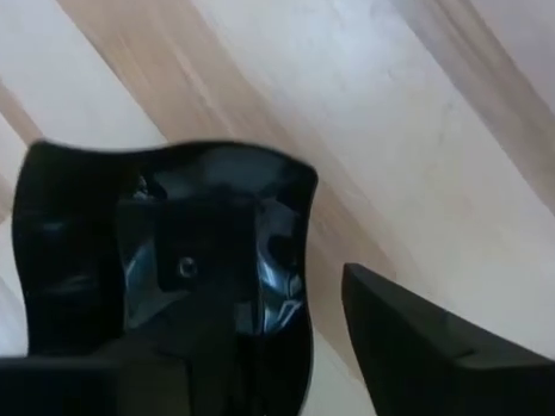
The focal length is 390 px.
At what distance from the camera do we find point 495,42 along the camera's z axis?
13.7 centimetres

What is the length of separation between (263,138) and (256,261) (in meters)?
0.05

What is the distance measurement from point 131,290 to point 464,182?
118mm

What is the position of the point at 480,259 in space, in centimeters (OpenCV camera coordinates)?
(7.3, 1.8, 14.4)

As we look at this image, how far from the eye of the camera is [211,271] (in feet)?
0.37

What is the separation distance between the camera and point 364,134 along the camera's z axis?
142 millimetres

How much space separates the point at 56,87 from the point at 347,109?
0.11m

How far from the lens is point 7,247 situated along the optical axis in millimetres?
152

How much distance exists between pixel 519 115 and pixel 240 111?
9.7cm

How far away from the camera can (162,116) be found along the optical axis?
0.14 metres

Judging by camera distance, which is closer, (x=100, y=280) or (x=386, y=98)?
(x=100, y=280)

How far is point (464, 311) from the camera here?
146 millimetres

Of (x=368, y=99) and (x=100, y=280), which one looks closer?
(x=100, y=280)

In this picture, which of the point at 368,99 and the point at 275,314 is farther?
the point at 368,99

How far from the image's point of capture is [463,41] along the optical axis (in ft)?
0.45

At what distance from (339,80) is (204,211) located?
2.78 inches

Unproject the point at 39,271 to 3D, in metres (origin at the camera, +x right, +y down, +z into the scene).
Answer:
(-0.072, 0.019, 0.112)

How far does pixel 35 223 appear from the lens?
11.0 centimetres

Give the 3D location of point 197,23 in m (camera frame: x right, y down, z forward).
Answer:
(-0.030, -0.068, 0.141)

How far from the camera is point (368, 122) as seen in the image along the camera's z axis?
141 millimetres

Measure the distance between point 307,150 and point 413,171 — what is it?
0.126ft
